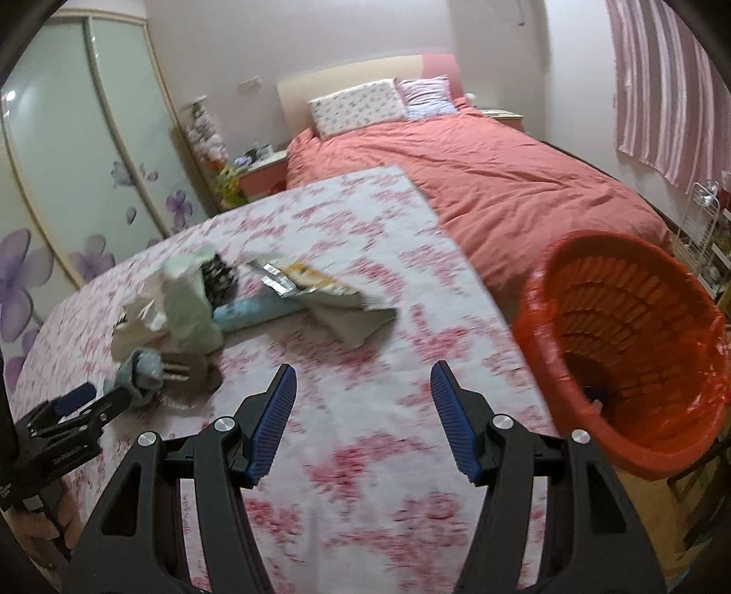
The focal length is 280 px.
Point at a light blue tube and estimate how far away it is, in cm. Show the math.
Pixel: (255, 316)
Edges: (254, 296), (261, 323)
Size in pixels = sqrt((261 - 254)**2 + (323 - 296)**2) = 28 px
Real size ~ 2.4 cm
Distance from the camera = focal length * real size / size in pixels = 280 * 2.4 / 28 = 24.0 cm
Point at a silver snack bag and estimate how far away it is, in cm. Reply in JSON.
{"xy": [319, 292], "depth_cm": 20.9}
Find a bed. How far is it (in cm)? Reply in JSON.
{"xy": [492, 182], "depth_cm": 91.5}
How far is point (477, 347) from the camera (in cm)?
18.1
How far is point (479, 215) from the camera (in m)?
0.735
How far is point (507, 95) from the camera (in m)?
1.962
